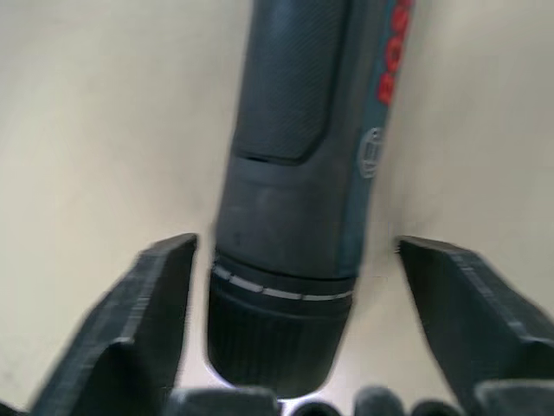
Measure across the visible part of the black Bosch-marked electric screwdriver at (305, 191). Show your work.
Real size ≈ 3.7 cm
Edges: (227, 176), (367, 203)
Size in pixels = √((367 − 227)² + (203 − 176)²) = 143 px
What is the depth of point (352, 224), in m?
0.09
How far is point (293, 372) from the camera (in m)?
0.09
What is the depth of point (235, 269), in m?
0.09
